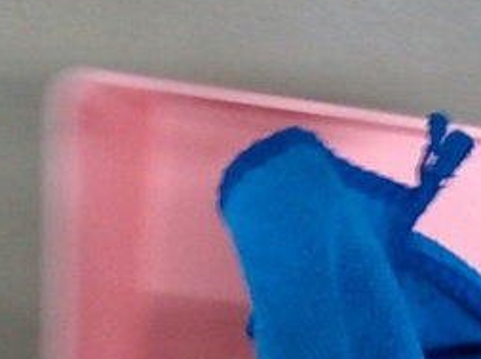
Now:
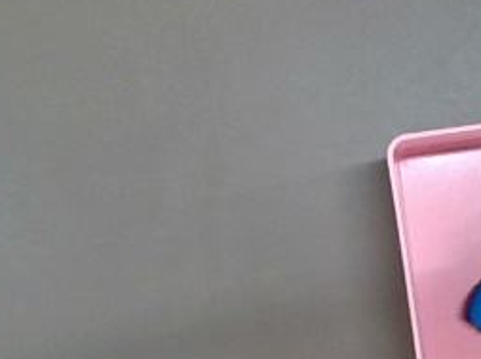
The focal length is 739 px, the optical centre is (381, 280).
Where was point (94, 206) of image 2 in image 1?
out of view
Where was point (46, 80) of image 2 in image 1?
out of view
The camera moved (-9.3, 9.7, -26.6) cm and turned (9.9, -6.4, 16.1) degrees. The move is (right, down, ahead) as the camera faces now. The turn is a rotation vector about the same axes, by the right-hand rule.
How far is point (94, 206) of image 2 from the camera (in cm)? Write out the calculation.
Match in image 1: out of view, so can't triangulate
Depth ~ 62.2 cm
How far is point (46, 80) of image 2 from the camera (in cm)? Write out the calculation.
Match in image 1: out of view, so can't triangulate
Depth ~ 60.7 cm
